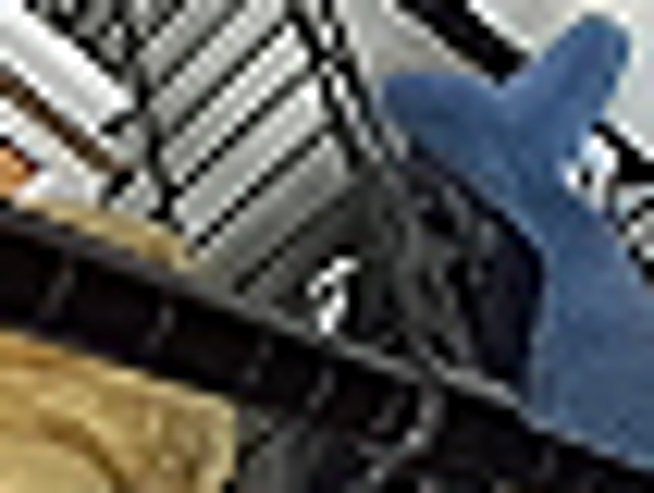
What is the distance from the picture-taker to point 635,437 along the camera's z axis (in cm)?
50.9

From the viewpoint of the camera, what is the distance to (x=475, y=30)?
60.0 centimetres

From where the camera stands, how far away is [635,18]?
0.678 meters

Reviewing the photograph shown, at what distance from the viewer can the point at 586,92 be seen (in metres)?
0.573

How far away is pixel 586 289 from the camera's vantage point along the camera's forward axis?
1.893 ft
